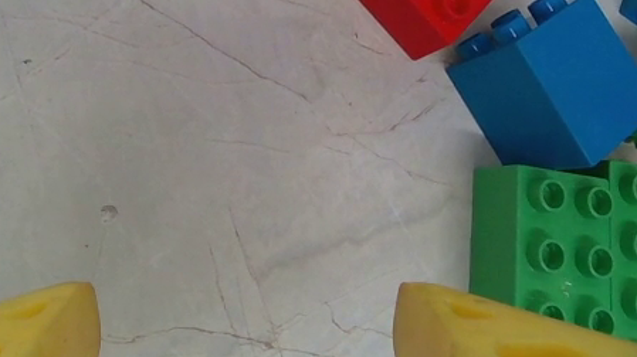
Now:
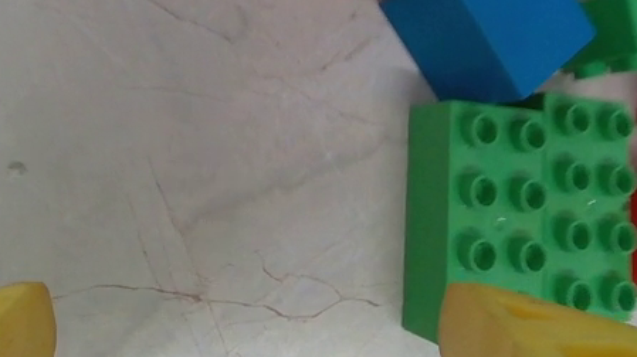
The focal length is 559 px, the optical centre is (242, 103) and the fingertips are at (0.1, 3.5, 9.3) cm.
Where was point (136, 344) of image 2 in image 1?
out of view
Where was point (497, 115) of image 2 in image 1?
[563, 181]
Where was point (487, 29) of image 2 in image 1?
[556, 98]
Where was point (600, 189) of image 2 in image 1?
out of view
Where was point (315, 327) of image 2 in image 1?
out of view
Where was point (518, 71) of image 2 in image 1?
[585, 139]
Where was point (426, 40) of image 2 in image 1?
[492, 105]
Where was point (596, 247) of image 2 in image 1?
out of view
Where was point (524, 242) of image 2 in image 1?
[591, 309]
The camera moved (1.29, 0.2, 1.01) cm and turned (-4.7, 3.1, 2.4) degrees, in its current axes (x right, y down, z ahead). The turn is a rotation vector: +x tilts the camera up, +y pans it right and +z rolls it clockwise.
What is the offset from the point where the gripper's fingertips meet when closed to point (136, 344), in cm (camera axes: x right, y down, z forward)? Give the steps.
Match in image 1: out of view, so can't triangulate
Depth ≈ 13.5 cm
Right of the camera = (x - centre x) × depth / focal length = (136 - 242) × 13.5 / 559 = -2.6 cm
Down from the camera = (y - centre y) × depth / focal length = (344 - 103) × 13.5 / 559 = 5.8 cm
From the fingertips = (right, down, depth) - fingertips = (-2.6, 5.8, 13.5) - (0.1, 3.5, 9.3) = (-2.7, 2.3, 4.2) cm
Between the fingers? no
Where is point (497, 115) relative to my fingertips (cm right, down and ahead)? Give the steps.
Match in image 1: (563, 181)
Lens distortion: small, but the parallax is too slight for a reliable depth
Depth ≈ 14.9 cm
Right of the camera = (x - centre x) × depth / focal length = (497 - 242) × 14.9 / 559 = 6.8 cm
Down from the camera = (y - centre y) × depth / focal length = (115 - 103) × 14.9 / 559 = 0.3 cm
From the fingertips = (right, down, depth) - fingertips = (6.8, 0.3, 14.9) - (0.1, 3.5, 9.3) = (6.7, -3.2, 5.6) cm
Between the fingers? no
